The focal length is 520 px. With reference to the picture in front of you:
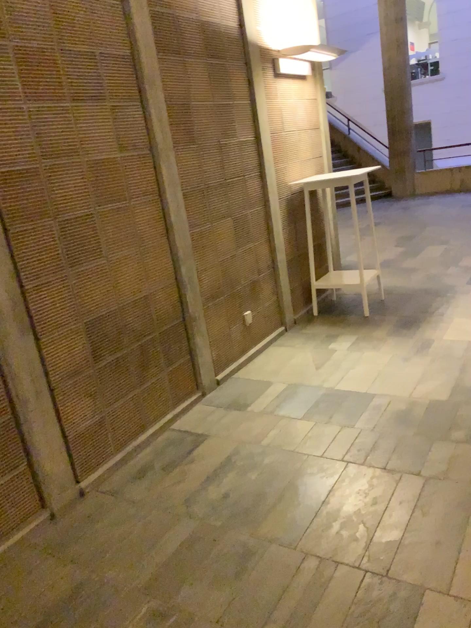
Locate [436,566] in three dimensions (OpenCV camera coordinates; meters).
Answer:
(0.70, 0.90, 1.81)

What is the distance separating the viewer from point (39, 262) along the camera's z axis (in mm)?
2355

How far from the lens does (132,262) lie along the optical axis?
2887 mm

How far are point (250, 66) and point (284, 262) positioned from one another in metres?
1.52

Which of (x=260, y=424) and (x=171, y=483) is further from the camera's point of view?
(x=260, y=424)

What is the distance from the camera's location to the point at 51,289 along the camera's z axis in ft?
7.95

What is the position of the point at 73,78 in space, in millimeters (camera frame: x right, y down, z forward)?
(-770, -1095, 2502)

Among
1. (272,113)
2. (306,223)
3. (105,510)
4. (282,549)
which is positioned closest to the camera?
(282,549)

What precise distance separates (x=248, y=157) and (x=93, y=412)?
2.22 metres

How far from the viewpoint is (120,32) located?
2740 mm

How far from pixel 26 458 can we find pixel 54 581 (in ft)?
1.76

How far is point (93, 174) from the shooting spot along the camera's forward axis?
2625 millimetres

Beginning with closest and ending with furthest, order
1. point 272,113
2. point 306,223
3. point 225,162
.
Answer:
1. point 225,162
2. point 272,113
3. point 306,223

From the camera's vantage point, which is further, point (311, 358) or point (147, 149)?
point (311, 358)

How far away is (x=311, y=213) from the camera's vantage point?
4887 millimetres

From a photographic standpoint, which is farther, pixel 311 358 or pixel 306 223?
pixel 306 223

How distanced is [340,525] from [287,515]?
230 mm

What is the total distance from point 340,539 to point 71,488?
1313 millimetres

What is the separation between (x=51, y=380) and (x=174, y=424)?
3.02 ft

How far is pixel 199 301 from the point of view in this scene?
3387 millimetres

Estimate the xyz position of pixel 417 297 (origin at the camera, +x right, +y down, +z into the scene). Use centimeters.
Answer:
(164, -9, 468)

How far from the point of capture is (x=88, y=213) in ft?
8.54

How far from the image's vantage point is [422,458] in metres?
2.38
